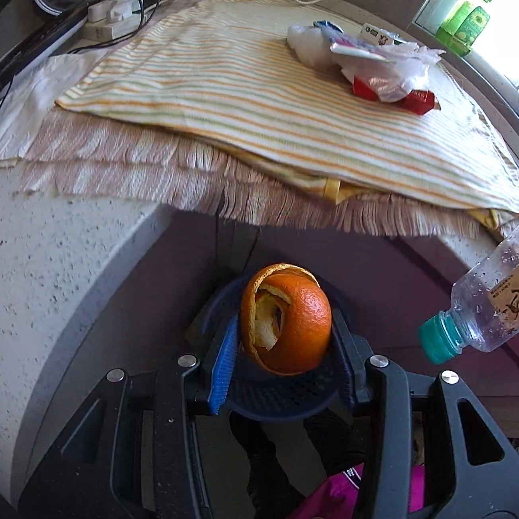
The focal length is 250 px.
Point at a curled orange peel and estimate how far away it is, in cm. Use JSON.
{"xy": [286, 319], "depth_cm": 9.8}
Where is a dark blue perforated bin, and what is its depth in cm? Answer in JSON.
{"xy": [280, 399], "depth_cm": 39.0}
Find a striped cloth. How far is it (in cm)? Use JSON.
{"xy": [240, 100], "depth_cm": 14.1}
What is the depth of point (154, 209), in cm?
11.9
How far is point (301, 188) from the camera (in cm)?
15.0
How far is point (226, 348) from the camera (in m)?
0.086
